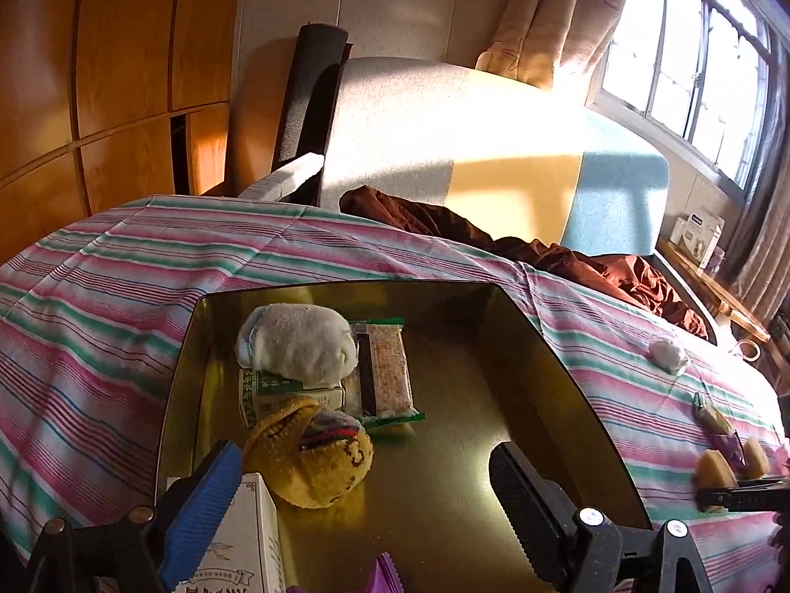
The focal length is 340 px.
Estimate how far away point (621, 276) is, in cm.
56.3
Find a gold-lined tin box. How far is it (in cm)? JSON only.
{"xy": [562, 382], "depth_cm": 23.5}
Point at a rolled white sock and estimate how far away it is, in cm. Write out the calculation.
Location: (295, 346)
Edge pixels: (241, 327), (356, 359)
Size in pixels = √((356 - 241)² + (359 - 327)²) = 119 px
Actual size ≈ 7.8 cm
Distance from the camera = focal length × actual size / size in pixels = 340 × 7.8 / 119 = 22.3 cm
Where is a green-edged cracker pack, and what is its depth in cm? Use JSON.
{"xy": [384, 374], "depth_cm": 25.7}
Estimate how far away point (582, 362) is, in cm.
32.6
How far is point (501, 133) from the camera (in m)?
0.775
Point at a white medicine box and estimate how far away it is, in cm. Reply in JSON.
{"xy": [234, 577], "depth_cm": 11.4}
